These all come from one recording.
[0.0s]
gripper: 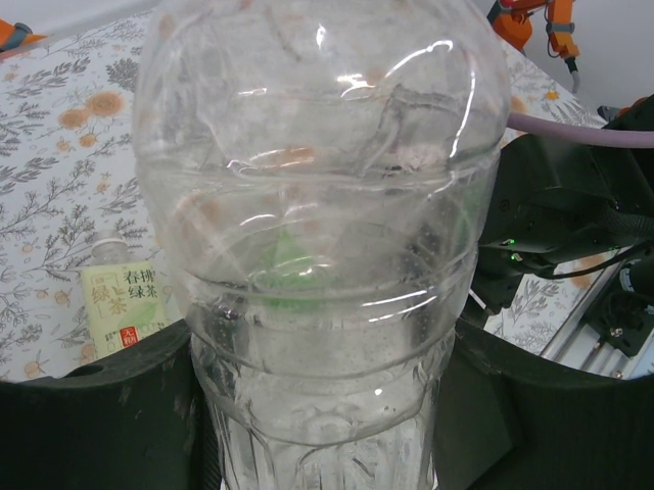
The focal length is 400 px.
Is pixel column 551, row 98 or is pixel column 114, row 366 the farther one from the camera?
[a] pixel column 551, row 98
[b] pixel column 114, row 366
[a] pixel column 551, row 98
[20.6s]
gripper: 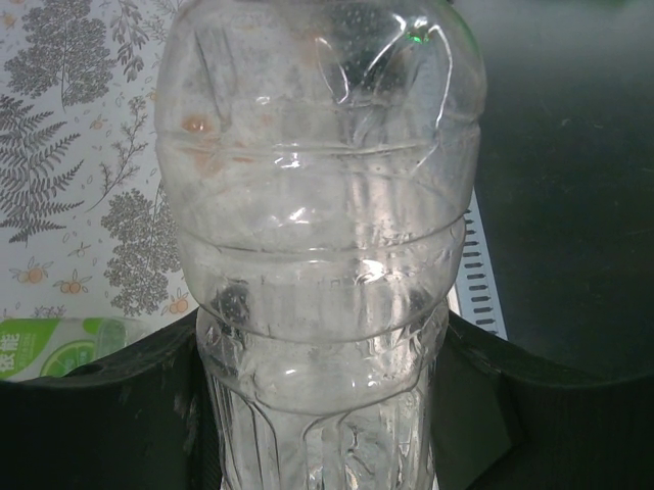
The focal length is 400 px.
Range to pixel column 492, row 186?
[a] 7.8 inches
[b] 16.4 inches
[b] 16.4 inches
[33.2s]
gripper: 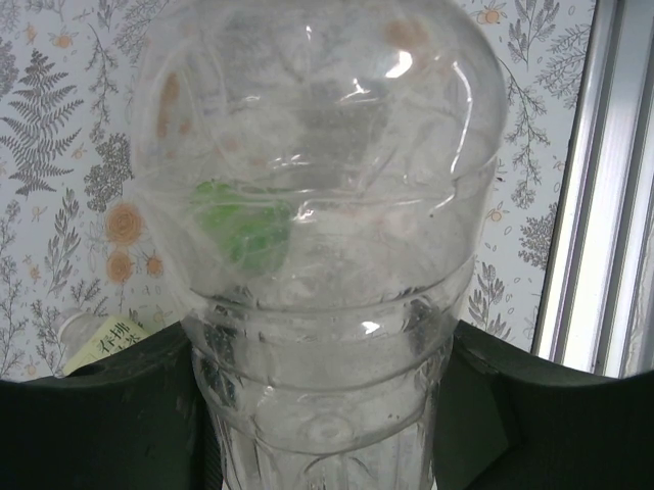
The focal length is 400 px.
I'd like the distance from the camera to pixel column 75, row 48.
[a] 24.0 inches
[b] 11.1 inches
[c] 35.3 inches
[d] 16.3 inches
[d] 16.3 inches
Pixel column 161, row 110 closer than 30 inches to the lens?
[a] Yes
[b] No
[a] Yes
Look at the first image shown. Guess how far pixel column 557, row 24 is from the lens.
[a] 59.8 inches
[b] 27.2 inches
[b] 27.2 inches
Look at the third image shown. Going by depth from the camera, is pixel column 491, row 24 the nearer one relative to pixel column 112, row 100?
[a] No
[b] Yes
[b] Yes
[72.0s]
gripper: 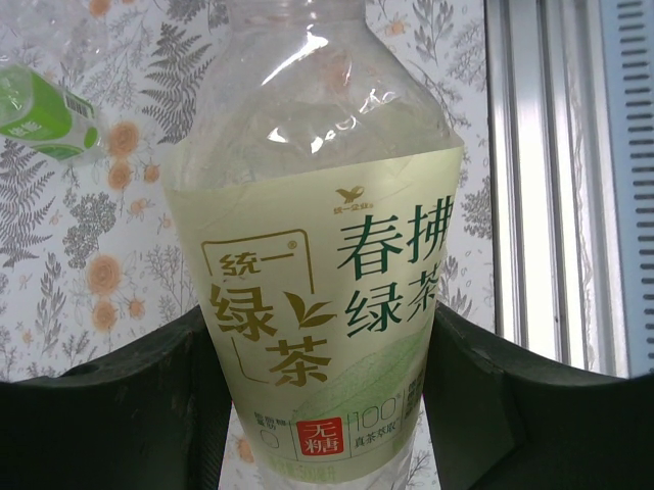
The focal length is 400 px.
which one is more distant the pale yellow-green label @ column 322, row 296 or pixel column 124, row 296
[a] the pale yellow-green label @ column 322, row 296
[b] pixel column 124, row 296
[b] pixel column 124, row 296
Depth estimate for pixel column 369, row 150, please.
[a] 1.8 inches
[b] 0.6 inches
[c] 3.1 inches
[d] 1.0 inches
[c] 3.1 inches
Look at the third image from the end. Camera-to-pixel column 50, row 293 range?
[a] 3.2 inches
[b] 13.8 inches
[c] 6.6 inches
[b] 13.8 inches
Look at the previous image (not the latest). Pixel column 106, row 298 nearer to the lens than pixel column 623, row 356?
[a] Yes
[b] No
[b] No
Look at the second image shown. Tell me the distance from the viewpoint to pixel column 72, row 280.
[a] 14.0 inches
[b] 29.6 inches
[a] 14.0 inches
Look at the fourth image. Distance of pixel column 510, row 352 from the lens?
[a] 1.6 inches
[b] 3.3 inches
[b] 3.3 inches
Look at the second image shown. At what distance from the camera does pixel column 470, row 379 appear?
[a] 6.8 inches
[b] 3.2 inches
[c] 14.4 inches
[b] 3.2 inches
